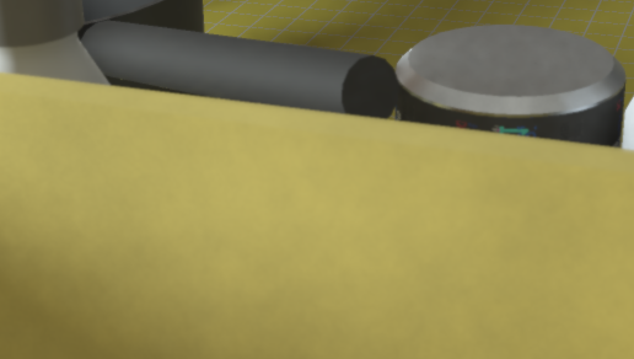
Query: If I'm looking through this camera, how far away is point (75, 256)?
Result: around 0.247 metres
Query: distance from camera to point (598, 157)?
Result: around 0.205 metres
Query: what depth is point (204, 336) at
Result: around 0.244 metres
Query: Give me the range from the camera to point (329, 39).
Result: around 0.760 metres
